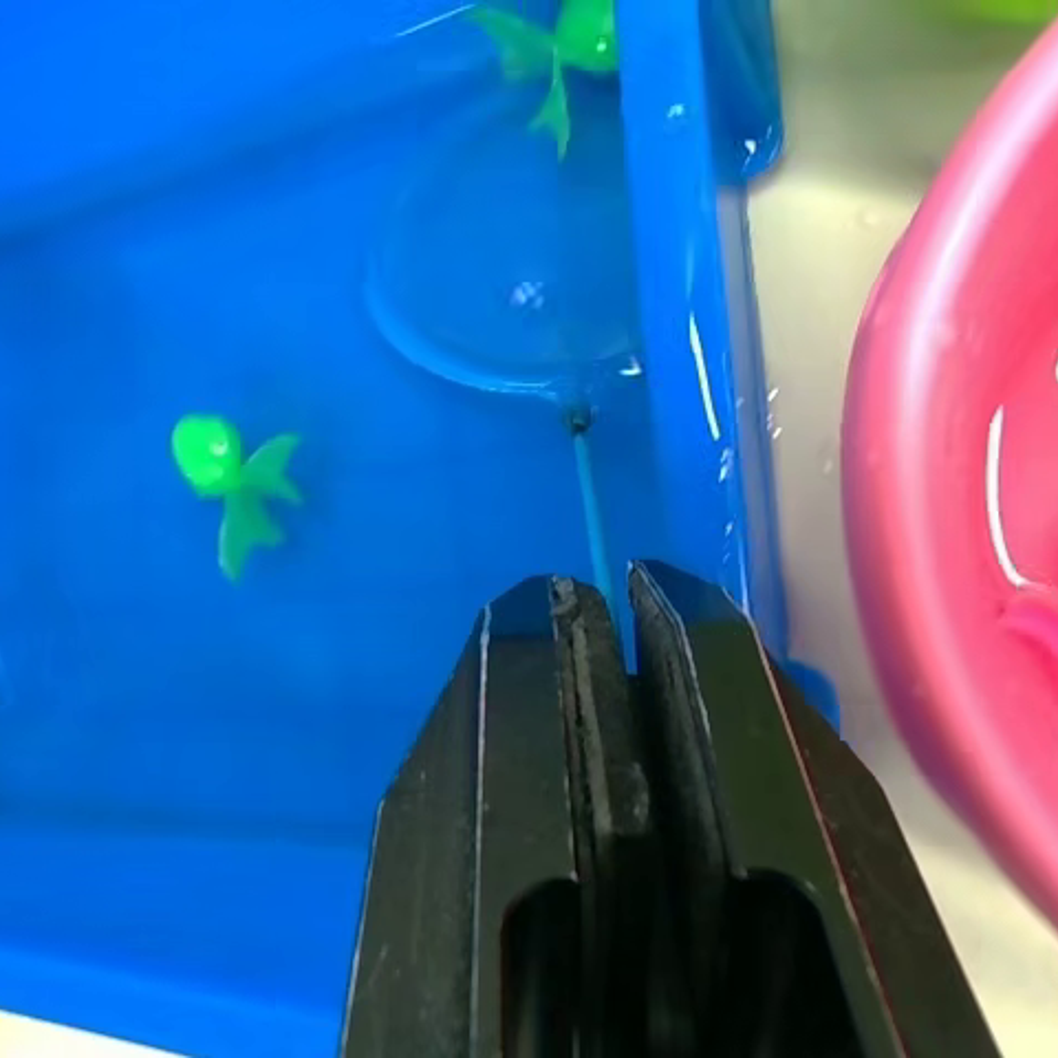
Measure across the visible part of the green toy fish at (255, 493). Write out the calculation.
True span ≈ 3.0 cm
Edges: (224, 419), (277, 543)
Apparent span = √((277 - 224)² + (543 - 419)²) = 135 px
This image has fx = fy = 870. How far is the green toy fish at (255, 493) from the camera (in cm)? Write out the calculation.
Depth = focal length × true span / apparent span = 870 × 3.0 / 135 = 19.3 cm
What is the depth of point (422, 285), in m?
0.18
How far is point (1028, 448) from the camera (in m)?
0.14
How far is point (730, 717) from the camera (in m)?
0.07
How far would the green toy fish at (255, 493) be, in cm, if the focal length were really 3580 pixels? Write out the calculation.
Depth = focal length × true span / apparent span = 3580 × 3.0 / 135 = 79.6 cm
